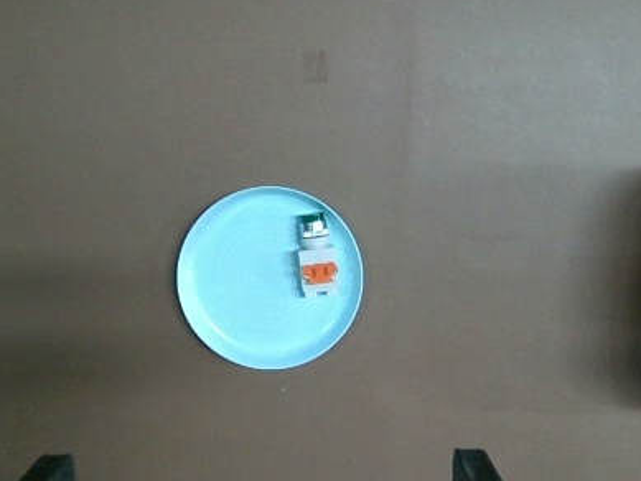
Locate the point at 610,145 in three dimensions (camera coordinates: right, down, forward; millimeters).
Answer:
(293, -96, 647)

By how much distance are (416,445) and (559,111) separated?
374 millimetres

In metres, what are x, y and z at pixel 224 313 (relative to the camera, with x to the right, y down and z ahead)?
(-0.097, 0.074, 0.648)

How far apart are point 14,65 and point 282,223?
12.06 inches

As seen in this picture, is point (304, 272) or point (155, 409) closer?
point (304, 272)

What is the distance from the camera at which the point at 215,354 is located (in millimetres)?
657

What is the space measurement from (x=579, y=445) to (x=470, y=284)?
21.3 cm

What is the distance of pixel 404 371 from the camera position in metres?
0.67

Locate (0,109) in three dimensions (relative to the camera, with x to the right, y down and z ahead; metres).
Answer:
(-0.316, -0.129, 0.619)

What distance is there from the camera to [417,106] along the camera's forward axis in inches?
24.97

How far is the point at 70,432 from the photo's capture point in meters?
0.66

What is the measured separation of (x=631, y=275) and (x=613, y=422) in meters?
0.16

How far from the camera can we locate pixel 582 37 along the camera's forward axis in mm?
632

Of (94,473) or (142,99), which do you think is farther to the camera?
(94,473)

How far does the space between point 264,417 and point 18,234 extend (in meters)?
0.31

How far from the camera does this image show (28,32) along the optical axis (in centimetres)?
61.1

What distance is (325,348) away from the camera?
2.119 feet

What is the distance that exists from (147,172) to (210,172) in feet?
0.20

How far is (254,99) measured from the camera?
0.63 m

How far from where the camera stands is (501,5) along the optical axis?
24.61 inches
